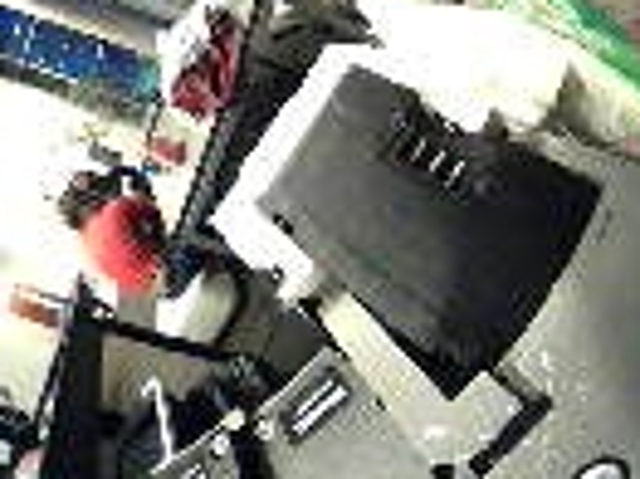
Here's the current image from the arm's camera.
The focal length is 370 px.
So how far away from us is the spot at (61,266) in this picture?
544.4 centimeters
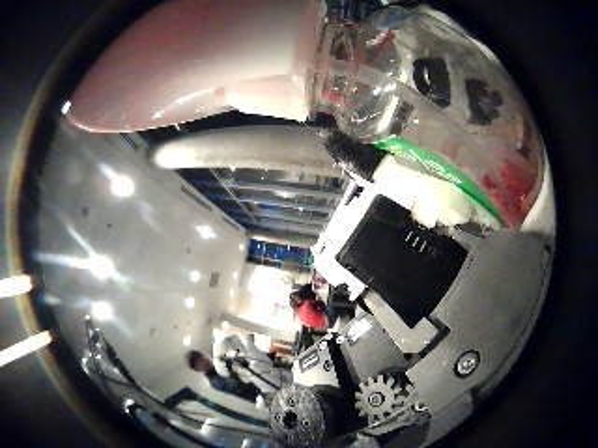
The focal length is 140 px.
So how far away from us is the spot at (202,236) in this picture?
398.4 centimeters
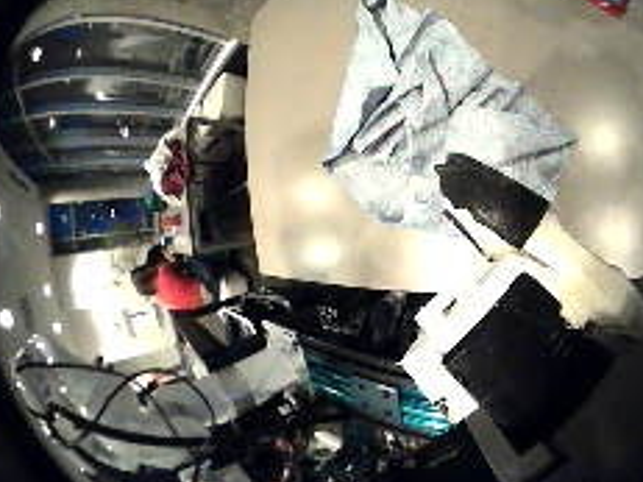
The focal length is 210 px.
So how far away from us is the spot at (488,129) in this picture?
16.2 centimeters
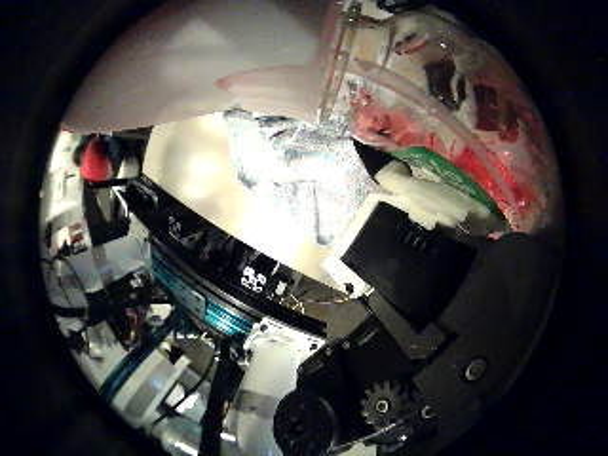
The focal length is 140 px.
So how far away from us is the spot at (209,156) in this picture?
24.0 centimeters
